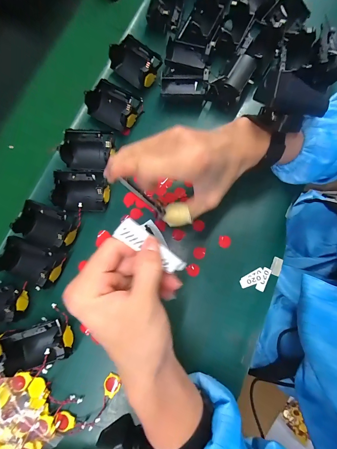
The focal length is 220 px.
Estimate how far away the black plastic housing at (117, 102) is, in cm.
33.8
